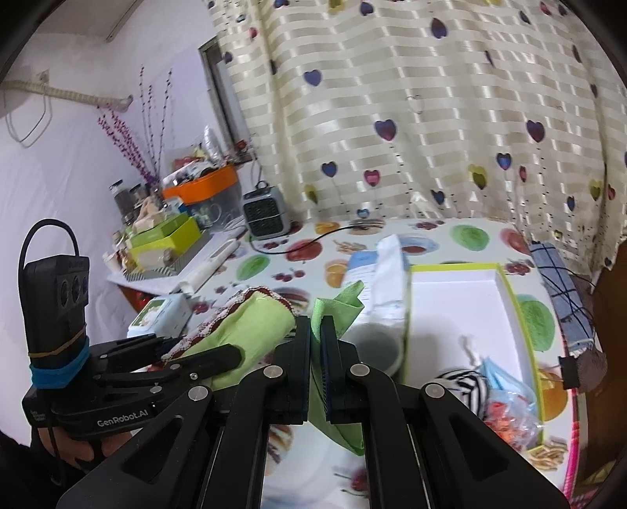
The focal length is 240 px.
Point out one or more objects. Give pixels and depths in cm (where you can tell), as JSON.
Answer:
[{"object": "striped sock", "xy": [466, 384], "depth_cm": 17.2}, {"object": "blue mask", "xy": [502, 372], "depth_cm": 16.4}, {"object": "thin bright-green cloth", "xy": [341, 302]}, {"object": "blue checked cloth", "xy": [557, 282]}]

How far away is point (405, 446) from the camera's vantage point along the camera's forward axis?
0.141 ft

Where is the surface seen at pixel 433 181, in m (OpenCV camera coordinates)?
(0.335, -0.223, 0.579)

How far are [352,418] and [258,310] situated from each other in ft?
0.430

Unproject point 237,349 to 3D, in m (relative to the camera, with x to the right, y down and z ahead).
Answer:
(-0.052, 0.061, 0.155)

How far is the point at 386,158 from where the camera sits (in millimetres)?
610

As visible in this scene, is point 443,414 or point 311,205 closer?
point 443,414

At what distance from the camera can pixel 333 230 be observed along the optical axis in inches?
23.45

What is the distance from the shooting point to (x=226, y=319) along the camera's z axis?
17.1 cm

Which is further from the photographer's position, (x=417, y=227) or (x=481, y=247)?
(x=417, y=227)

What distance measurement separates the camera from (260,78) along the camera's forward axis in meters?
0.505

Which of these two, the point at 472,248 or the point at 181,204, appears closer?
the point at 472,248

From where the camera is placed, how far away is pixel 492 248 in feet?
1.196

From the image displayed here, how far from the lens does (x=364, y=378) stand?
0.071 meters

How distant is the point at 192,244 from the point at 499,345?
802 mm

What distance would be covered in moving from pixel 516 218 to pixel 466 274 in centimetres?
40.7

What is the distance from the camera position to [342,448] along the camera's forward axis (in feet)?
0.618

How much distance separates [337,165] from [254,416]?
0.661 metres
